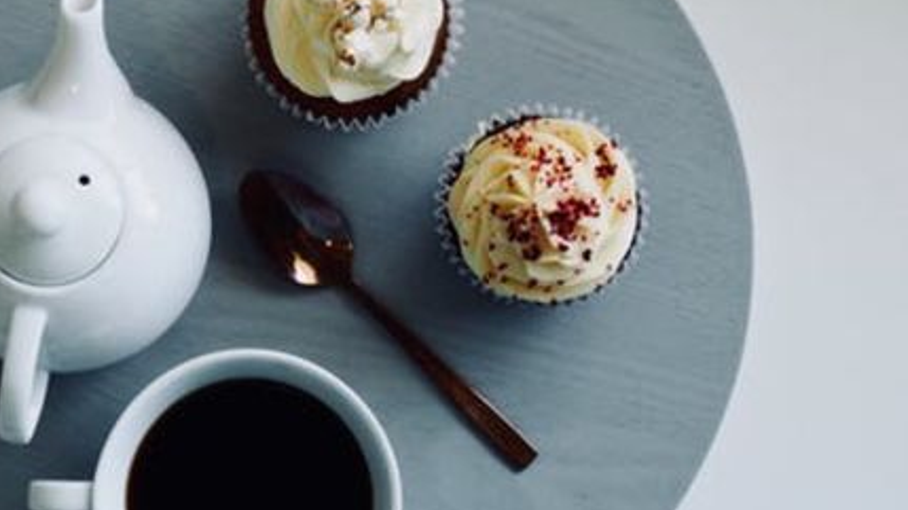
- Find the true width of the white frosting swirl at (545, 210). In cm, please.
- I'd say 6.1 cm.
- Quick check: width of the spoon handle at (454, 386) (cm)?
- Something like 0.8 cm.
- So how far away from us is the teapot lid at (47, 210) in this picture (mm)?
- Roughly 697 mm.
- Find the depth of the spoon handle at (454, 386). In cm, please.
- It's about 80.2 cm away.
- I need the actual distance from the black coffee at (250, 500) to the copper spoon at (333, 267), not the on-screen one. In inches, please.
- Best guess: 3.3 in.
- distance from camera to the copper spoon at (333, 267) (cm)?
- 80.1 cm or so.
